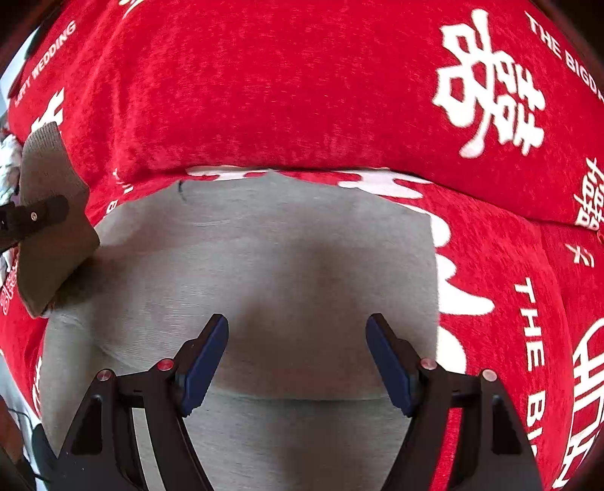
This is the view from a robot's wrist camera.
* **camera range to the surface at x=217, y=417:** 12.0 centimeters
* **3D distance between the surface at x=374, y=323 and the surface at x=217, y=417:** 11.5 centimeters
* **the surface at x=252, y=101 z distance from camera:** 19.9 centimeters
* **distance camera to the surface at x=321, y=270:** 18.1 centimeters
* **foreground pick, the surface at x=253, y=374 vs the surface at x=408, y=149:** the surface at x=253, y=374
* **camera proximity the surface at x=374, y=323 vs the surface at x=259, y=201:** the surface at x=374, y=323
* **the surface at x=252, y=101 to the surface at x=408, y=149 dist:** 17.3 centimeters
* **line length the surface at x=253, y=374 to the surface at x=321, y=270:** 9.2 centimeters
